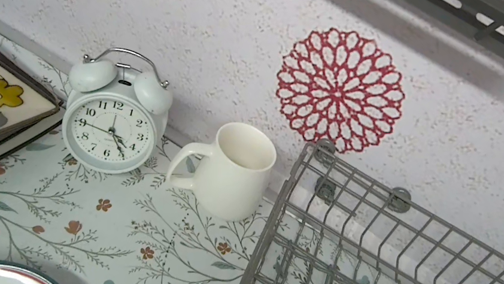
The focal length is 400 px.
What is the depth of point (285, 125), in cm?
58.3
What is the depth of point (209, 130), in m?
0.625
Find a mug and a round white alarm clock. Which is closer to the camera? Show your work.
Mug: at (227, 183), depth ≈ 48.3 cm
Round white alarm clock: at (120, 98), depth ≈ 43.5 cm
Comparison: 43.5 < 48.3
Answer: round white alarm clock
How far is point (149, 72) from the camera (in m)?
0.450
